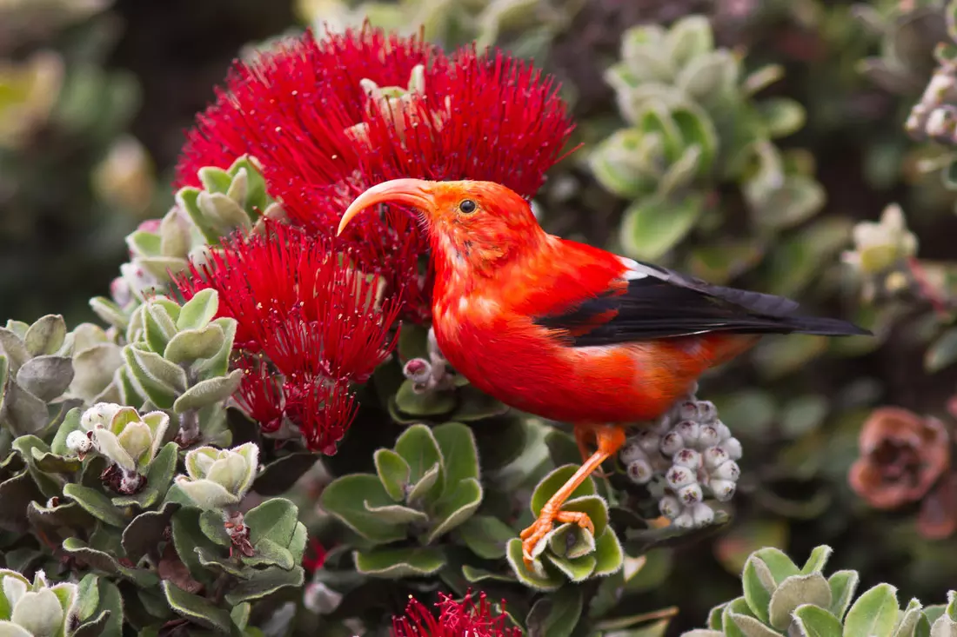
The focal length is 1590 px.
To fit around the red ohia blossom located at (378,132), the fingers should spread 9.8 centimeters.
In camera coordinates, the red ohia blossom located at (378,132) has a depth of 39.7 centimeters.
